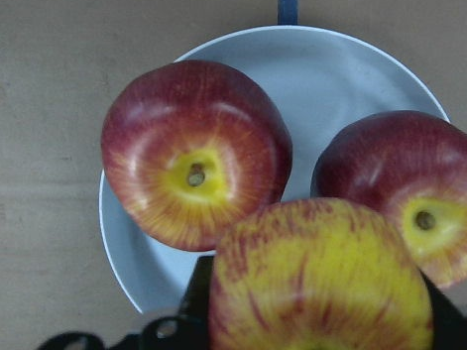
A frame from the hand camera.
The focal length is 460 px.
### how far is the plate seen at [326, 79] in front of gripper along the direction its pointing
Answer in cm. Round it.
8 centimeters

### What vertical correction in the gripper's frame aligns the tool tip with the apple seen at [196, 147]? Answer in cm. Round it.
up 4 centimeters

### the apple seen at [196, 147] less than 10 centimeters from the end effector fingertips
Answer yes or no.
yes

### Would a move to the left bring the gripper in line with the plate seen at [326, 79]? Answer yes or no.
no

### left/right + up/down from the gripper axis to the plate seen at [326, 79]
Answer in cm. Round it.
right 2 centimeters, up 7 centimeters

